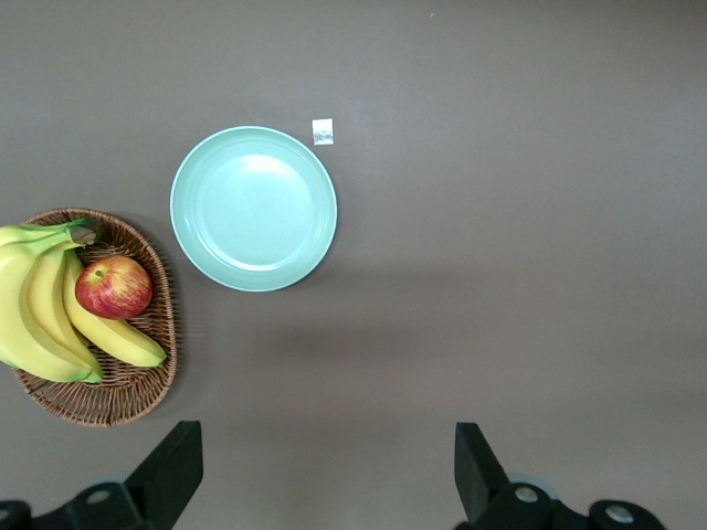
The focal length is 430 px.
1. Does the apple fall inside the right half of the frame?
no
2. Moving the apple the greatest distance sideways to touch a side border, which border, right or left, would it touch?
right
